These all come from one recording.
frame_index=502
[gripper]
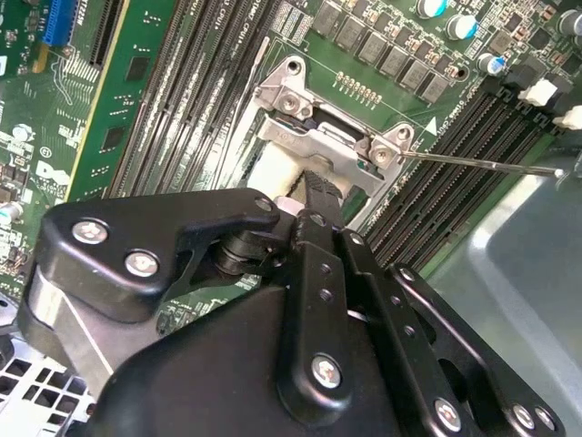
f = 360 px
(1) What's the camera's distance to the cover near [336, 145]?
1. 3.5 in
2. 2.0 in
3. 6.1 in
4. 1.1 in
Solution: 3
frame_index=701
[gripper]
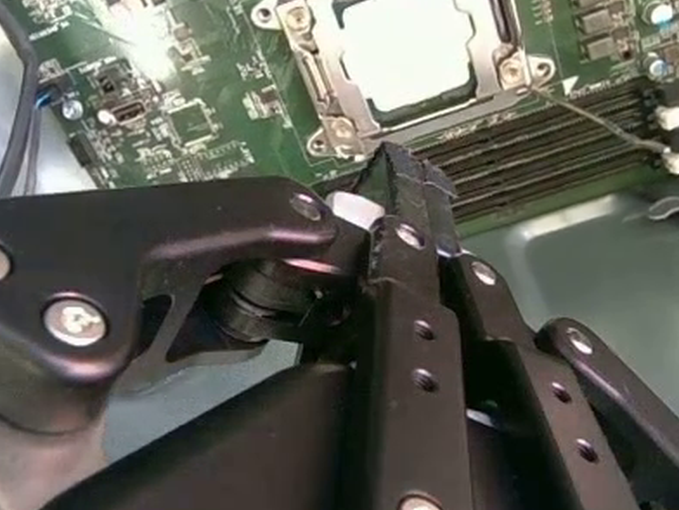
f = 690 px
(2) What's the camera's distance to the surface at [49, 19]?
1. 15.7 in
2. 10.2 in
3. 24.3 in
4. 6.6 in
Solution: 2
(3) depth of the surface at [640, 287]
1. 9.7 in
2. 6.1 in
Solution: 1
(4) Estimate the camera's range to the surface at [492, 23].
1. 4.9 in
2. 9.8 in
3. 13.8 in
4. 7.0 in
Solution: 2
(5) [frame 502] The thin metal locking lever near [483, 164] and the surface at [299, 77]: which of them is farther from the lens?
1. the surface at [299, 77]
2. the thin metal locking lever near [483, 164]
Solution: 1
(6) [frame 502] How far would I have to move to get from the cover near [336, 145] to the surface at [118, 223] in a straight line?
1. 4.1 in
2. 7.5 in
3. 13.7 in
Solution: 1
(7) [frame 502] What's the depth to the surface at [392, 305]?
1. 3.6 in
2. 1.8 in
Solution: 1
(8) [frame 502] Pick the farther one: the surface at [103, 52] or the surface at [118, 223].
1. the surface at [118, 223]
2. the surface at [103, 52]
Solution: 2
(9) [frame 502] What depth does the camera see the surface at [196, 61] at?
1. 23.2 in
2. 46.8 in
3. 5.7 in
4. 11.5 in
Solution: 3
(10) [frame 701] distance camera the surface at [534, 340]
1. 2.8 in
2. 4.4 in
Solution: 2
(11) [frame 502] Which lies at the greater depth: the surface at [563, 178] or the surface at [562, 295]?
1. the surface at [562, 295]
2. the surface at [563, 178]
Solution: 2
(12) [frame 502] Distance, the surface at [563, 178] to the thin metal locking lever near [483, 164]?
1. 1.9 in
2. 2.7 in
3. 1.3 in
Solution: 2
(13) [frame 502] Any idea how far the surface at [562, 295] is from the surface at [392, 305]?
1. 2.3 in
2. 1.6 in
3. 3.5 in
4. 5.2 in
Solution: 3
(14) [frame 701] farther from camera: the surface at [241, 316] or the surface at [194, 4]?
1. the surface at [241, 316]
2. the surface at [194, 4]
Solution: 2
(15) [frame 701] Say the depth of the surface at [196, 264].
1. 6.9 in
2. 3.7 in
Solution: 2
